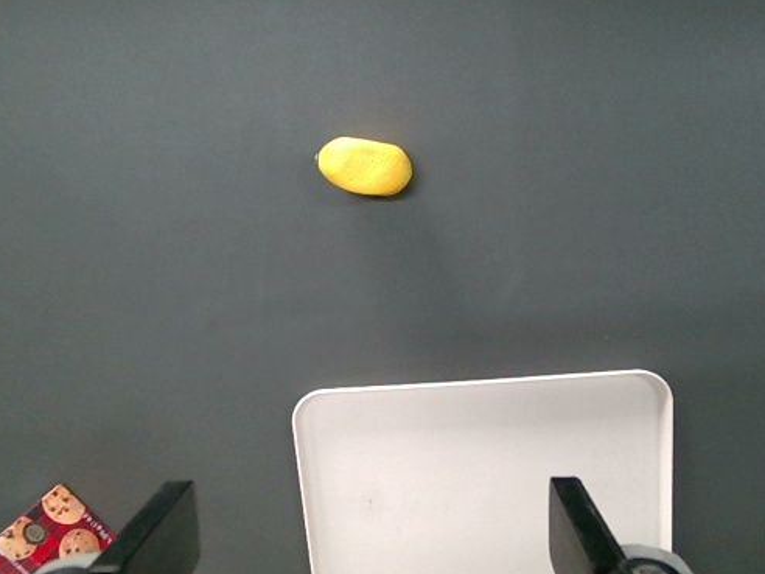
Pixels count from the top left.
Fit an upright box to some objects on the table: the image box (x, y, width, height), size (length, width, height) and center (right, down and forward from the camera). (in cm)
1. yellow lemon: [317, 137, 95, 59]; [8.5, 4.8, 2.5]; [-1.6, -11.1, 56.2] cm

